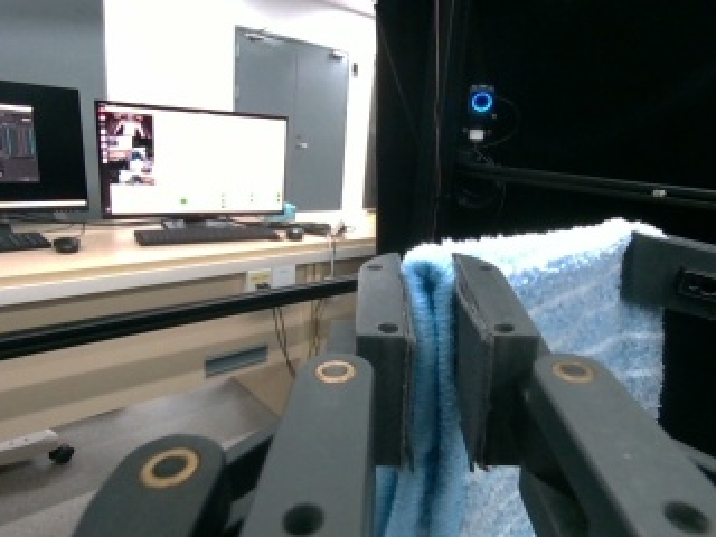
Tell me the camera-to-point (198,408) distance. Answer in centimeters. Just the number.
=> 194
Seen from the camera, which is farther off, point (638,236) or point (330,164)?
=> point (330,164)
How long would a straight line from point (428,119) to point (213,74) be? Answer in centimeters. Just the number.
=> 310
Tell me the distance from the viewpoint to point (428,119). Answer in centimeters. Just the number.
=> 137
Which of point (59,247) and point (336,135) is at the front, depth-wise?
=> point (59,247)
